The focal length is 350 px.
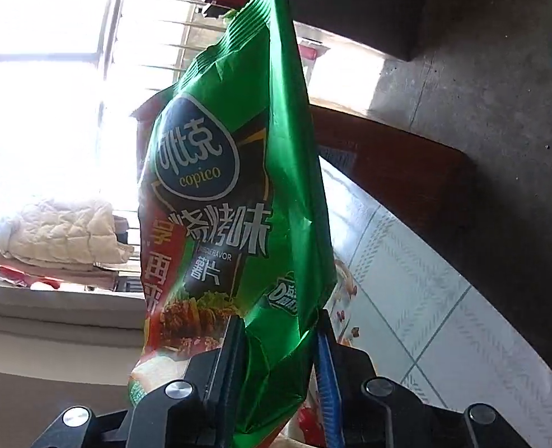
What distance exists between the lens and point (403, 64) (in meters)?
0.885

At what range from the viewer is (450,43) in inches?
27.77

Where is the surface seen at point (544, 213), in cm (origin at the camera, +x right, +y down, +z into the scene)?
(48.7, -2.6, 48.7)

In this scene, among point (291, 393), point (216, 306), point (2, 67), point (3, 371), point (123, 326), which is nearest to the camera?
point (291, 393)

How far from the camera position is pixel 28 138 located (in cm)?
187.7

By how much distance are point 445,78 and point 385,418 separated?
0.880 m

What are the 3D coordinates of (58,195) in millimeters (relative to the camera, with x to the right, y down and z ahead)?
(-1403, -200, 1909)

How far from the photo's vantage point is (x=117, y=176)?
2.154m

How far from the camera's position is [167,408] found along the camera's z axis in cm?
6.7

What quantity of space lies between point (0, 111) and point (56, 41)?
24.50 inches

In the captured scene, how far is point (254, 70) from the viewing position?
12.1cm

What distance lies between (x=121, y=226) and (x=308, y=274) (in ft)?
7.447

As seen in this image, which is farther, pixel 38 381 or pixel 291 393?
pixel 38 381

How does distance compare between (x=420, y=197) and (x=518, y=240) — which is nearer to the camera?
(x=518, y=240)

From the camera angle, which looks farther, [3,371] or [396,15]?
[3,371]

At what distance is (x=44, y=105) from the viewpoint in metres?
1.837

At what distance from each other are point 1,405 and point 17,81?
1975mm

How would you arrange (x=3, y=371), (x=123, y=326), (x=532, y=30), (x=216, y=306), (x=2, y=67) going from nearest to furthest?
(x=216, y=306) → (x=532, y=30) → (x=3, y=371) → (x=123, y=326) → (x=2, y=67)

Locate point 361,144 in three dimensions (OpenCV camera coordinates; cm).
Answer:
(15.8, -14.9, 61.6)

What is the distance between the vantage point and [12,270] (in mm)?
1623

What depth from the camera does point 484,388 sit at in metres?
0.125

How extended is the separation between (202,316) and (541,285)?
24.38 inches

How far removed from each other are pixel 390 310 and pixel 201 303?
122 mm
